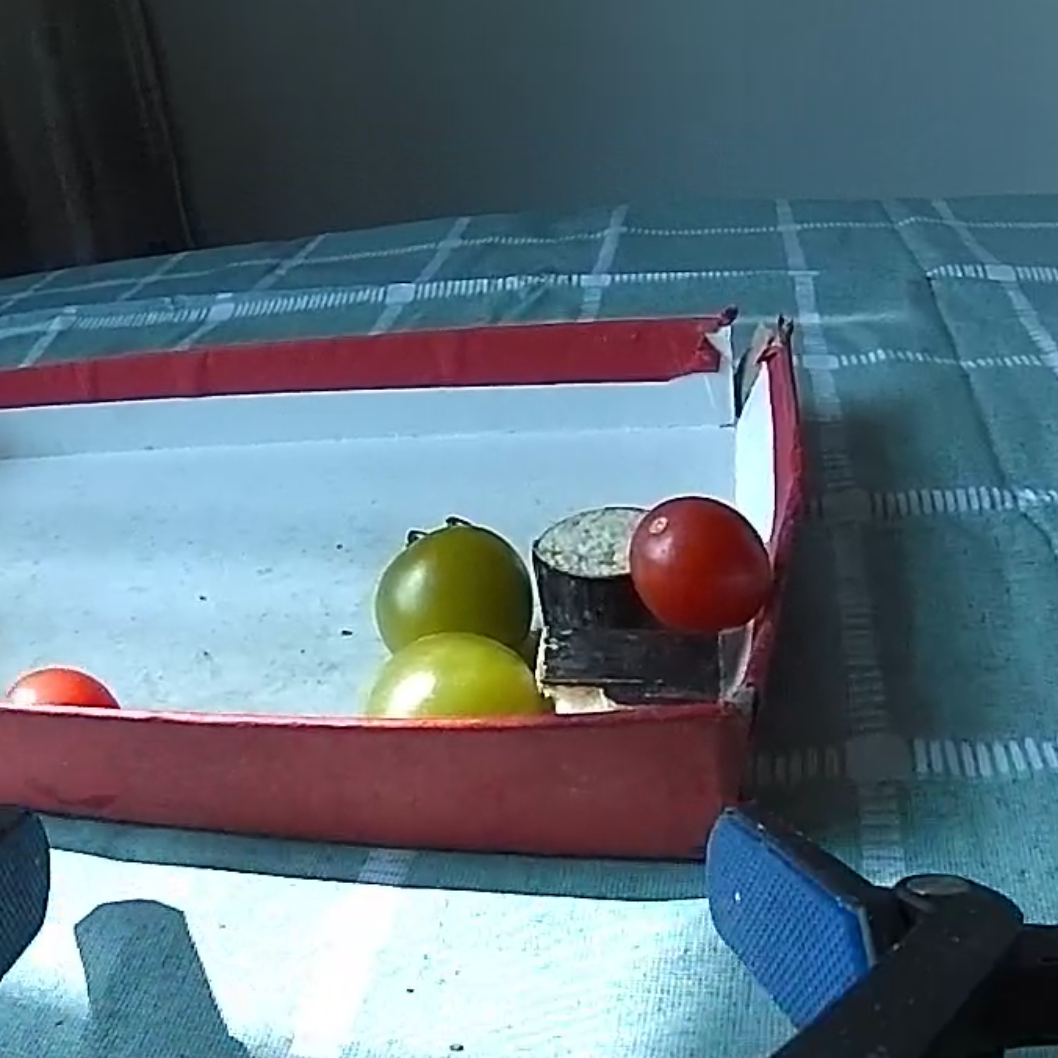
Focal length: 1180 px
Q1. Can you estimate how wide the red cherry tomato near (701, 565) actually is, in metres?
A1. 0.025 metres

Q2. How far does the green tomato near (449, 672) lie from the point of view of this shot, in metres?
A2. 0.207 metres

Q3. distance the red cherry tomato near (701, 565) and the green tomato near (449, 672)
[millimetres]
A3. 49 millimetres

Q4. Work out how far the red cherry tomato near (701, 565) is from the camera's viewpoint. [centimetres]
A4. 20.5 centimetres

